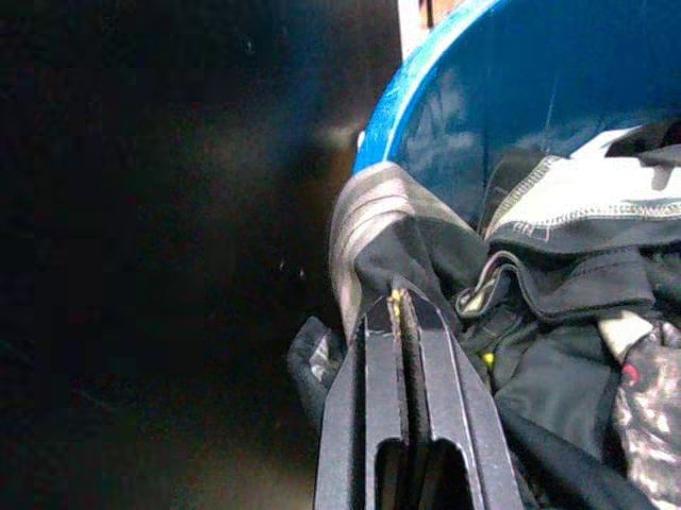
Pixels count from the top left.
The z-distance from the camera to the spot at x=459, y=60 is 0.20 m.
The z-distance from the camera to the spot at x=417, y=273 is 0.13 m.
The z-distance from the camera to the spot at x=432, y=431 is 0.07 m.
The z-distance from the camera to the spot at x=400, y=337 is 0.09 m.
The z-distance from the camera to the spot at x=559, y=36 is 0.23 m.
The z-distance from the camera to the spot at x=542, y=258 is 0.20 m.
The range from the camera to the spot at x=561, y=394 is 0.17 m.
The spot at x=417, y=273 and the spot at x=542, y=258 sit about 0.10 m from each other.
